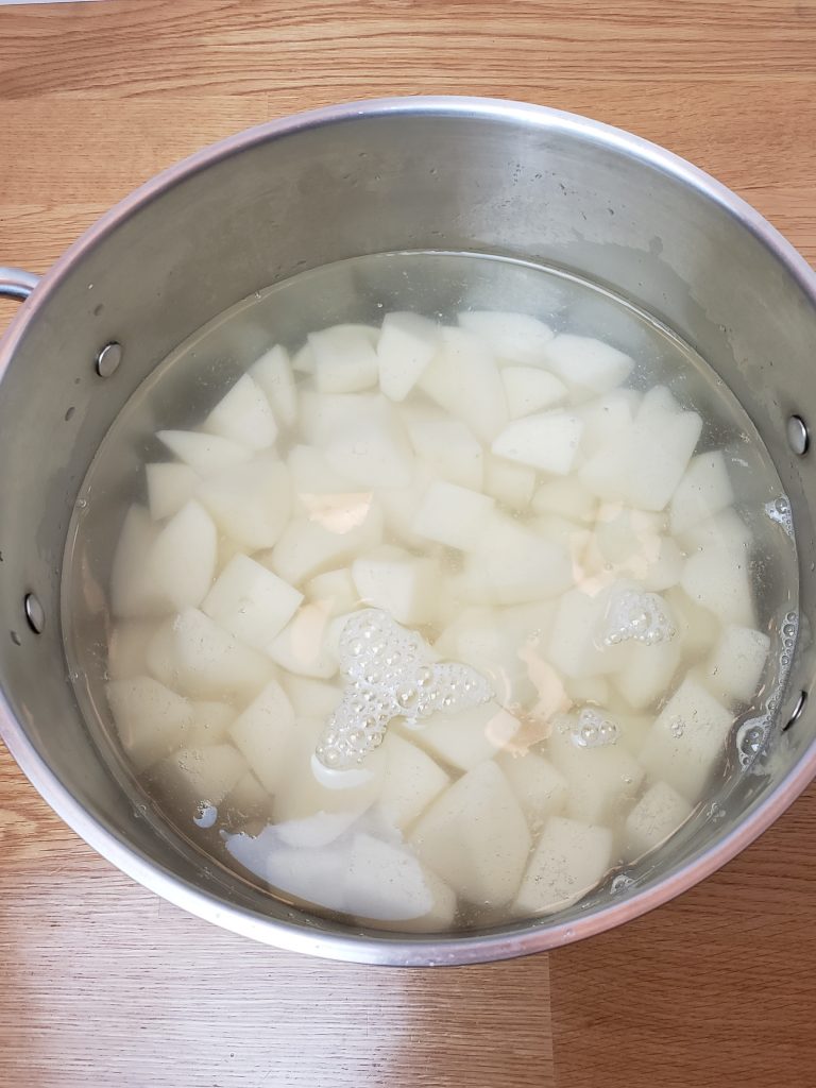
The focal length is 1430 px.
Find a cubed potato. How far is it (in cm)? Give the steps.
Location: (476, 836)
Endpoints: (469, 771), (483, 905)
Size in the image = √((483 - 469)² + (905 - 771)²) = 135 px
True size ≈ 3.7 cm
Depth = focal length · true size / size in the image = 1430 · 3.7 / 135 = 39.2 cm
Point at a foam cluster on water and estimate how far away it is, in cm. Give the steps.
Location: (389, 686)
Endpoints: (315, 750), (466, 665)
Size in the image = √((466 - 315)² + (750 - 665)²) = 173 px
True size ≈ 5.0 cm
Depth = focal length · true size / size in the image = 1430 · 5.0 / 173 = 41.3 cm
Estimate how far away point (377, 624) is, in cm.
41.2
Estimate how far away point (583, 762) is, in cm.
39.8
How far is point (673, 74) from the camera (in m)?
0.45
